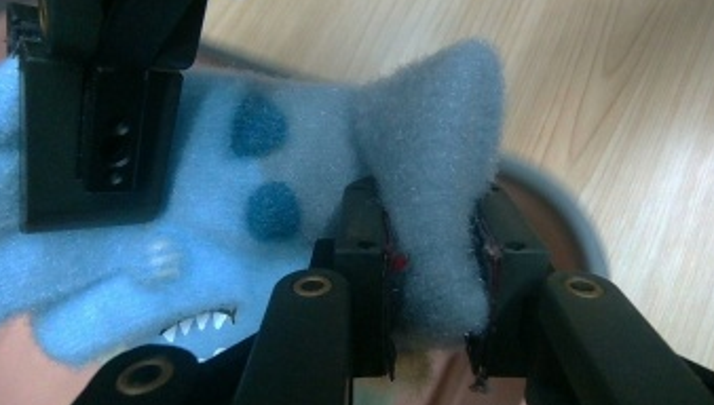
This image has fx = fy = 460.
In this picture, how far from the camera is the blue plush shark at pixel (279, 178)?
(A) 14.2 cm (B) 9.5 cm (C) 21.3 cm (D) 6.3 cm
B

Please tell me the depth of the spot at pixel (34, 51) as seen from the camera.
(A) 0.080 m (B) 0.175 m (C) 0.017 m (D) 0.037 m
A

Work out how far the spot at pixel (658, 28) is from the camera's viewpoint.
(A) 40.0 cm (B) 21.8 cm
B

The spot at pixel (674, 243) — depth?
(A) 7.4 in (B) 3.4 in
A

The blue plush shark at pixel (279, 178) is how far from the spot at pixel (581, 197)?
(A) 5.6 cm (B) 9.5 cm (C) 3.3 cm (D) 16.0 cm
D

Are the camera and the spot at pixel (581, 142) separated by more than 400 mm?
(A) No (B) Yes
A

